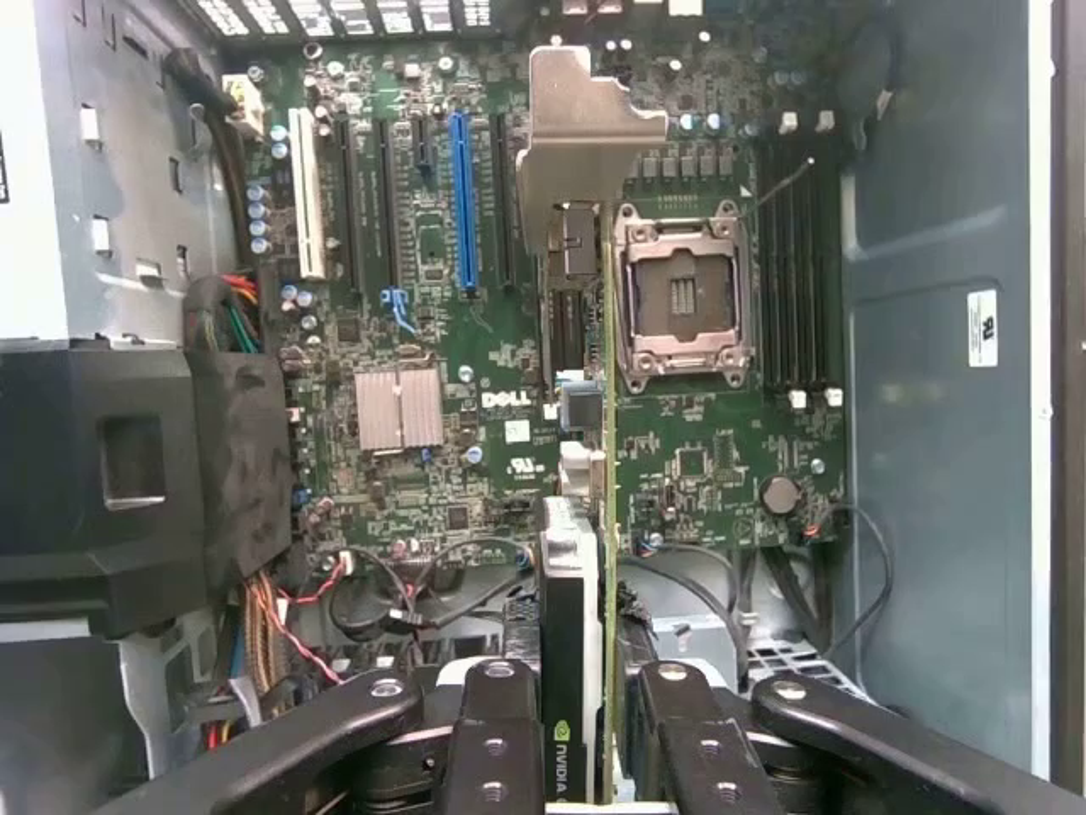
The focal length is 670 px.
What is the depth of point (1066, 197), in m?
0.22
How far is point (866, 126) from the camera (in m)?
0.34
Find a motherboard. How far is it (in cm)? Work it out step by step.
Location: (438, 347)
Edge pixels: (278, 300), (839, 275)
Apparent size = sqrt((839 - 278)^2 + (300 - 275)^2) = 562 px
Physical size ≈ 30.6 cm
Distance = focal length * physical size / apparent size = 670 * 30.6 / 562 = 36.5 cm
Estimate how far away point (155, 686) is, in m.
0.25
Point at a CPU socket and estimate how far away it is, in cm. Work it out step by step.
Location: (684, 272)
Edge pixels: (681, 219), (686, 374)
Apparent size = sqrt((686 - 681)^2 + (374 - 219)^2) = 155 px
Physical size ≈ 8.4 cm
Distance = focal length * physical size / apparent size = 670 * 8.4 / 155 = 36.3 cm
